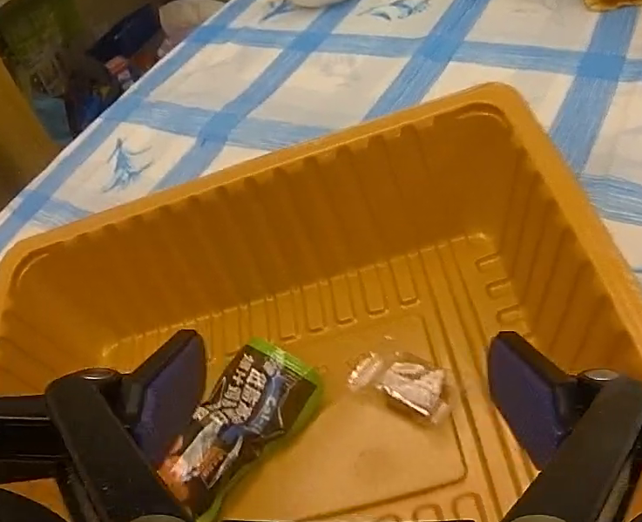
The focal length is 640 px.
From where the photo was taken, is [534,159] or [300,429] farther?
[300,429]

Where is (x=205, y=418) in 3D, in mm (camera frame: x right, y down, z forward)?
(-48, 67, 265)

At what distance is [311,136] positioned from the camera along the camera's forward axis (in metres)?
0.405

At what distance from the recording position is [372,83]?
0.428 m

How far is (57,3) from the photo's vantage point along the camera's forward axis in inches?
46.83

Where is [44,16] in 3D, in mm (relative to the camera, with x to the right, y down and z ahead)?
(-567, -479, 1170)

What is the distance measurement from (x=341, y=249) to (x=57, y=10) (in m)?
1.148

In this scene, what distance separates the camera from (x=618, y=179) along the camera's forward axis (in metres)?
0.310

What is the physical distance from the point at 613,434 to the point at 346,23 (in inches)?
18.60

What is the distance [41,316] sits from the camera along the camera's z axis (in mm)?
312

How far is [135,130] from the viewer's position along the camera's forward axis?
486 millimetres

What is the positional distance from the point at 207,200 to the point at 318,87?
0.590 ft

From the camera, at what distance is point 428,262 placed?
31.3 centimetres

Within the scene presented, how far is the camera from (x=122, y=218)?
1.007 ft

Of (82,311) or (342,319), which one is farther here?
(82,311)

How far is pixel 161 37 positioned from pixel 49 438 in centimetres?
117.9

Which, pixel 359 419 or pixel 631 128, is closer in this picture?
pixel 359 419

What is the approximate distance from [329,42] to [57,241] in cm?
27.5

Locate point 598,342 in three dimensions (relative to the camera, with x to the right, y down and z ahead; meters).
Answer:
(0.095, 0.030, 0.210)

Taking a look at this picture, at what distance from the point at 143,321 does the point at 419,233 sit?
0.151m

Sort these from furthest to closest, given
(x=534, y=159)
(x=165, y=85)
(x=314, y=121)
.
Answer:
(x=165, y=85) > (x=314, y=121) > (x=534, y=159)

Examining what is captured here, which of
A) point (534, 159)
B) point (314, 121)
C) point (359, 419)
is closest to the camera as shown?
point (534, 159)

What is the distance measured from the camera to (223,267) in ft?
1.054
